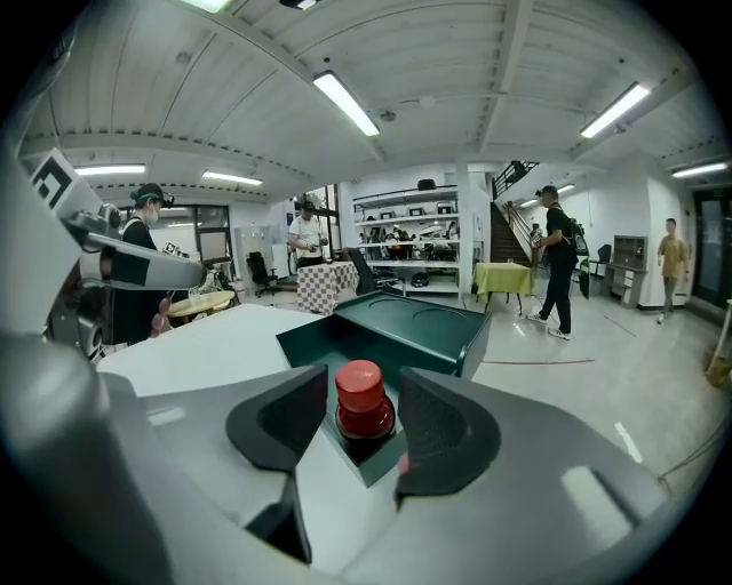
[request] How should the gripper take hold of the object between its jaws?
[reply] Close gently on both sides, then lift straight up.
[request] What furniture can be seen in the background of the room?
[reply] Cloth-covered tables, office chairs, shelving and a cabinet.
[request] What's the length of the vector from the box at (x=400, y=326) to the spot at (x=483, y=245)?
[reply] Around 542cm.
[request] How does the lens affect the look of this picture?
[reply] It is a wide fisheye view with curved lines and dark, rounded corners.
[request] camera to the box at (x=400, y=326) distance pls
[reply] Around 24cm.
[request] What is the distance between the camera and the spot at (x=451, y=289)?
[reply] Around 285cm.
